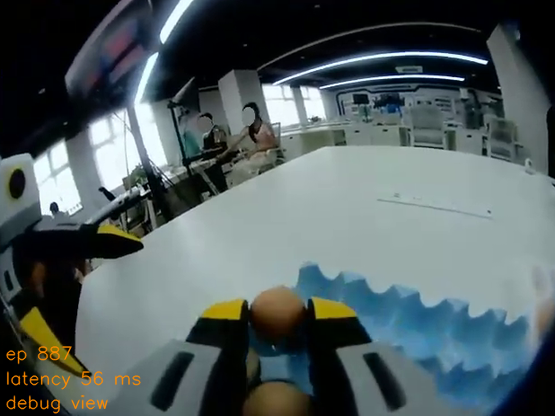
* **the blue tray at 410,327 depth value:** 90 millimeters
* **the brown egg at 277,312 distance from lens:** 97 millimeters
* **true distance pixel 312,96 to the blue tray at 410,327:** 6985 millimeters
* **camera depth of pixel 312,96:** 5710 millimeters
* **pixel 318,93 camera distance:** 5828 millimeters
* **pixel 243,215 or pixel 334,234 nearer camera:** pixel 334,234
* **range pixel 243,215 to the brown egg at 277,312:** 303 millimeters
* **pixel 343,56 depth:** 3360 millimeters
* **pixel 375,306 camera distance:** 117 millimeters
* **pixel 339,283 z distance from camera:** 146 millimeters
